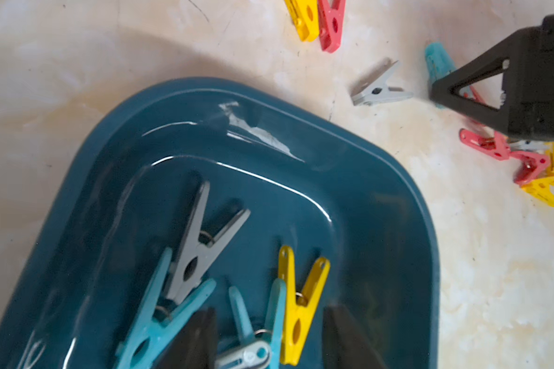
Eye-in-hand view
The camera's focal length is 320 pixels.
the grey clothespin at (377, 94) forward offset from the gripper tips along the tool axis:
16.7 cm
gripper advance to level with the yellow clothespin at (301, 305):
5.8 cm
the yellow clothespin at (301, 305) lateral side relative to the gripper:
Right
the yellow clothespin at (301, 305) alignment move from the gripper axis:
1.9 cm to the right, 6.6 cm down
